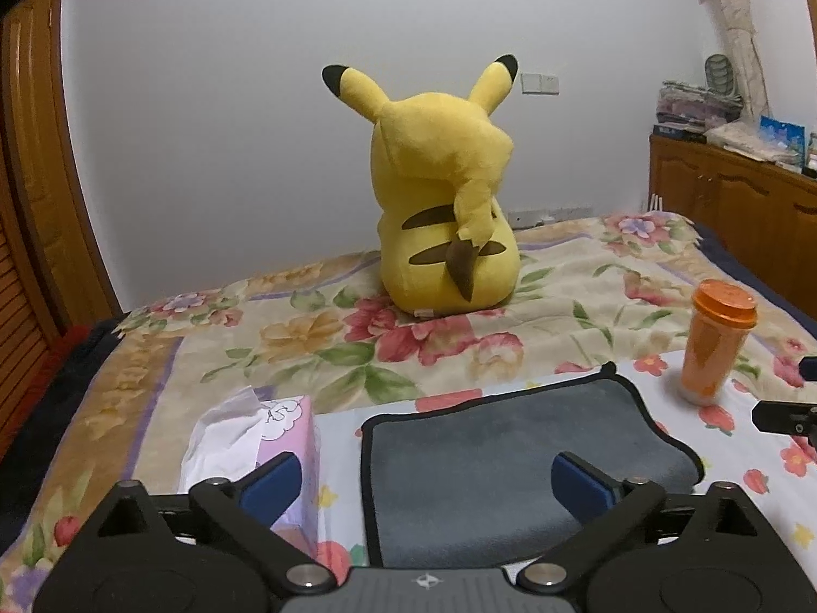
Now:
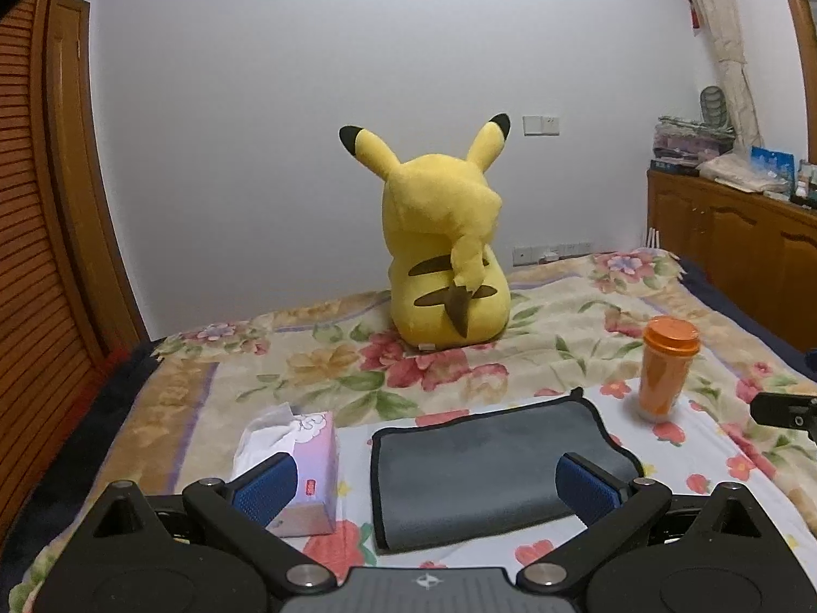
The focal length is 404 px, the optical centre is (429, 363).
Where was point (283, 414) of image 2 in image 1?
[248, 401]
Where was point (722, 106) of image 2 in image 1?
[729, 74]
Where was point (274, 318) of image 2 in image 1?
[248, 285]
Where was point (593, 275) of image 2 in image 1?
[605, 237]
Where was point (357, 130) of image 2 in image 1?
[342, 69]
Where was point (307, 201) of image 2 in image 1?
[288, 161]
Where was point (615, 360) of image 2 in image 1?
[643, 330]
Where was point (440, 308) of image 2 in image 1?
[441, 267]
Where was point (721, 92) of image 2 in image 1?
[727, 61]
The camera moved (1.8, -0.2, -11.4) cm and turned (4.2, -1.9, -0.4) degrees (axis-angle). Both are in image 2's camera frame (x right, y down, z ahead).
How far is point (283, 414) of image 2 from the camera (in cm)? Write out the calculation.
Match in image 1: (248, 401)
Lens distortion: too large to triangulate
Estimated depth ≈ 46.3 cm
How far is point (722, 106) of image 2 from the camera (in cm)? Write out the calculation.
Match in image 1: (729, 74)
Lens distortion: too large to triangulate
Estimated depth ≈ 128.2 cm
